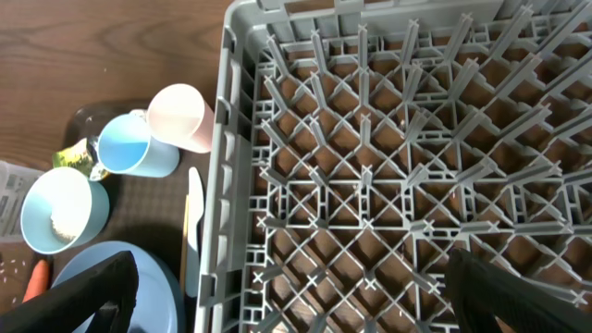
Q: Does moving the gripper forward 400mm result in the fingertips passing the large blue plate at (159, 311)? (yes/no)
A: Yes.
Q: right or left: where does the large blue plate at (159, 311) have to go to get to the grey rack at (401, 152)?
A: Right.
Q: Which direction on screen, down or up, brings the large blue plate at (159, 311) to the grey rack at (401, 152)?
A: Up.
